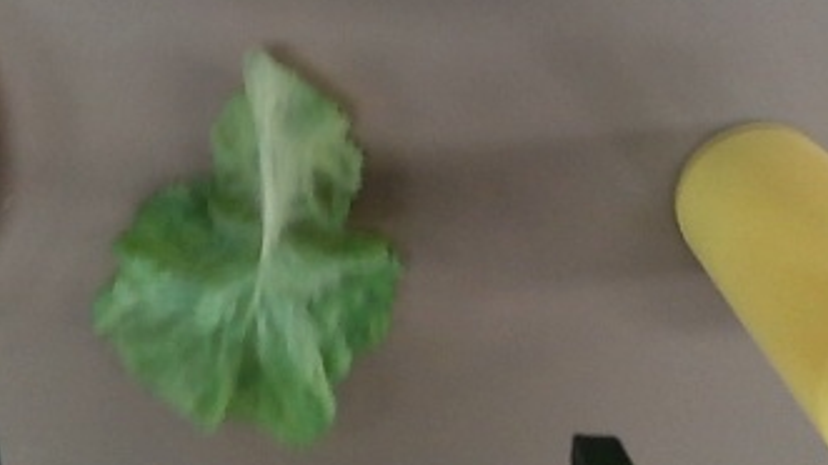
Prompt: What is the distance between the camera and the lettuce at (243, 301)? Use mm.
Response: Around 386 mm

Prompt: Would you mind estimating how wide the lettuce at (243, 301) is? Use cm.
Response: Around 10.9 cm

